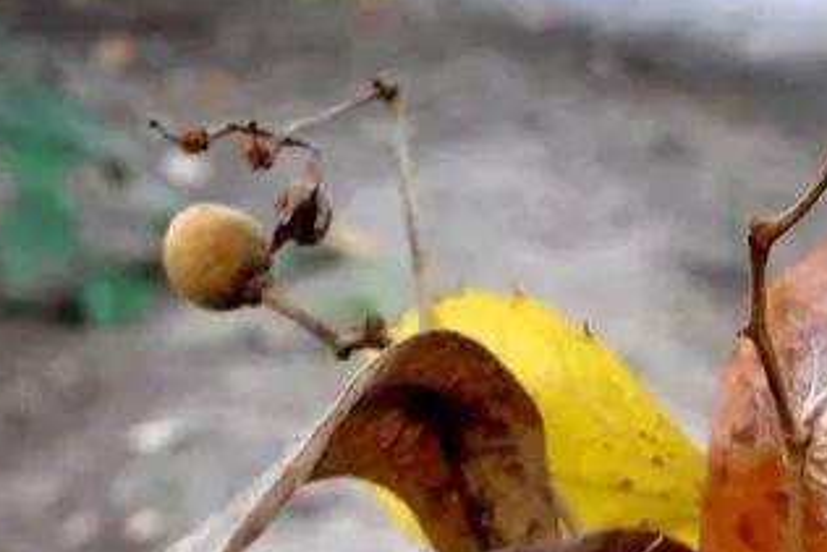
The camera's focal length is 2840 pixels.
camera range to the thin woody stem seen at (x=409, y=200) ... 6 inches.
